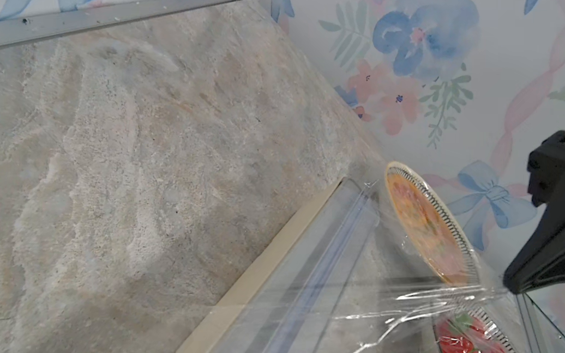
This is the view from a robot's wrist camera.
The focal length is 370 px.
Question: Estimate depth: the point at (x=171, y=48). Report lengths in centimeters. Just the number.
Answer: 40.2

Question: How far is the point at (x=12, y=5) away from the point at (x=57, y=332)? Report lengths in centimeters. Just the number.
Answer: 25.5

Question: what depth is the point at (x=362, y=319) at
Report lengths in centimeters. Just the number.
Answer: 37.8

